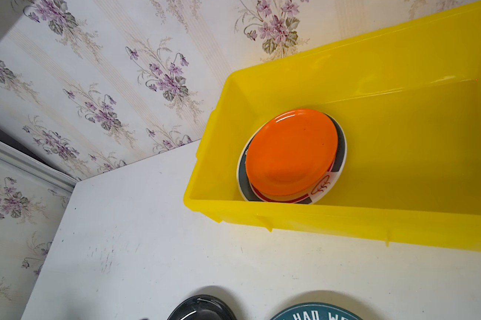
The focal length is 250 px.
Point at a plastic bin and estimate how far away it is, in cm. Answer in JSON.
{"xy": [436, 92], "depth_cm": 34.0}
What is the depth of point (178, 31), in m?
0.429
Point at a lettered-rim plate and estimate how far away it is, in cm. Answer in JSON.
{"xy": [313, 315], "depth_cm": 29.0}
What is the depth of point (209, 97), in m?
0.520
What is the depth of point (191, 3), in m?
0.392
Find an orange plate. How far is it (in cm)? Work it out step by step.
Position in the image: (293, 145)
Opposite edges: (247, 175), (335, 129)
Size in pixels = √((335 - 247)² + (175 - 129)²) = 99 px
True size ≈ 14.9 cm
Distance from the camera = focal length × true size / size in pixels = 250 × 14.9 / 99 = 37.6 cm
